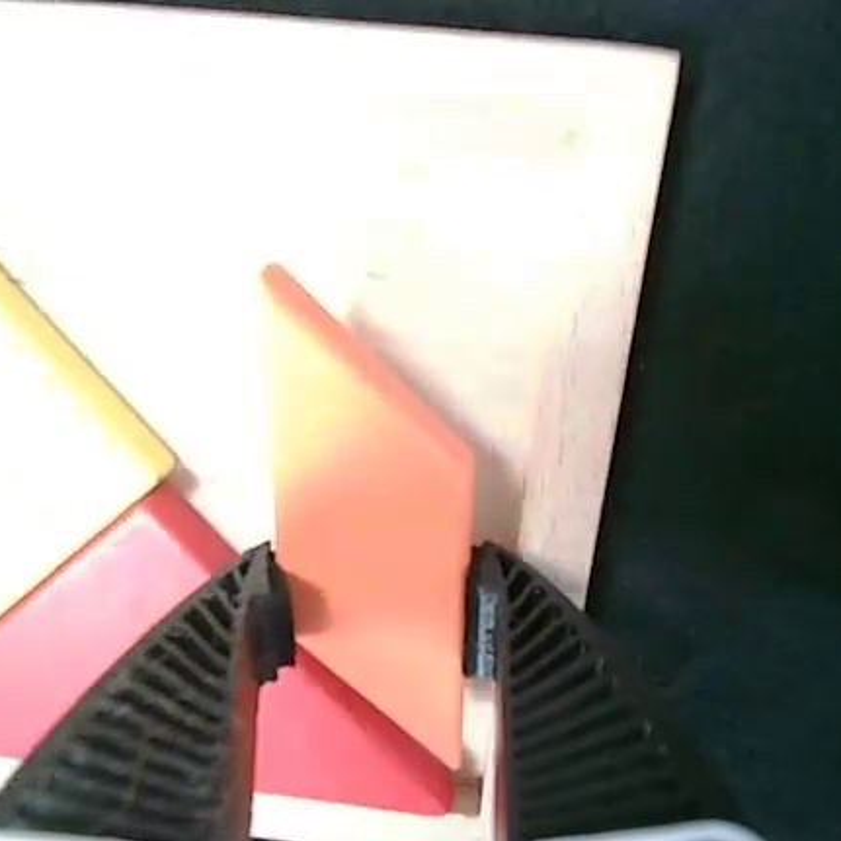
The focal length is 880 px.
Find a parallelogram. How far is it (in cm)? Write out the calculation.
Location: (373, 508)
Endpoints: (278, 521), (473, 513)
Size in pixels = sqrt((473 - 278)^2 + (521 - 513)^2) = 195 px
Actual size: about 2.7 cm
Depth = focal length * actual size / size in pixels = 880 * 2.7 / 195 = 12.2 cm
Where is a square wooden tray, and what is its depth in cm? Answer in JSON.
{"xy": [586, 293], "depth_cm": 12.2}
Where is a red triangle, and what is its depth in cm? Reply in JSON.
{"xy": [41, 654], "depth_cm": 14.7}
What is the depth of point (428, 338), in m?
0.127
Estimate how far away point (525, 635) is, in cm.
11.0
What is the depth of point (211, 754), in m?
0.091
